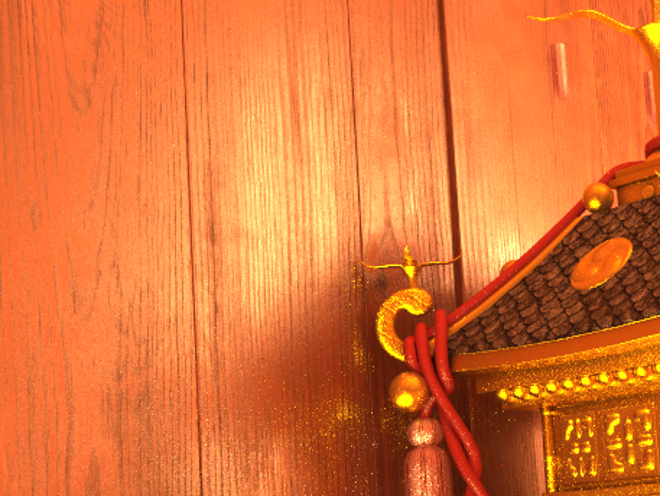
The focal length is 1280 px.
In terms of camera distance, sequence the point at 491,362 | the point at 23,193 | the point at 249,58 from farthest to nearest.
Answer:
the point at 249,58
the point at 491,362
the point at 23,193

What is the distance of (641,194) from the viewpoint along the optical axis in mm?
1651

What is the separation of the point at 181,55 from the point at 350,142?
0.85 feet

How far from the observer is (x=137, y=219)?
5.09ft

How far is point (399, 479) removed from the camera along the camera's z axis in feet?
5.57

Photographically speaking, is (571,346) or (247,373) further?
(247,373)

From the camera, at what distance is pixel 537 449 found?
187 cm

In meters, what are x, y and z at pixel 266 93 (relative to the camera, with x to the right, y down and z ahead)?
(-0.08, -0.20, 1.70)

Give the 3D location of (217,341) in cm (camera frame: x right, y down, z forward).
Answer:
(-13, 11, 158)

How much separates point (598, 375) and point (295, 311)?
1.31 feet

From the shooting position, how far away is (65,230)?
1.49m

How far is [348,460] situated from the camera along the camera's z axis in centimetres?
166

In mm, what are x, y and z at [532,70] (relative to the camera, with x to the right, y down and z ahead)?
(317, -281, 2022)

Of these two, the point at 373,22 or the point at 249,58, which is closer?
the point at 249,58

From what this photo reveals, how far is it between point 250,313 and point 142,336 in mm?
150

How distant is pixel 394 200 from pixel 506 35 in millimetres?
381

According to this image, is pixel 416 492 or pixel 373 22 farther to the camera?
pixel 373 22

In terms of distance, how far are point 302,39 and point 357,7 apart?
0.12 metres

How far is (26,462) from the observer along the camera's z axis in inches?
55.5

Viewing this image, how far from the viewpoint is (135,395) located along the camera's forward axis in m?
1.50

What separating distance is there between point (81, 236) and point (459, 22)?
71 centimetres

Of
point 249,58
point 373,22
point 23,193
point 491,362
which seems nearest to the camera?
point 23,193

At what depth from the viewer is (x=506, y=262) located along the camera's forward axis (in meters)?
1.72
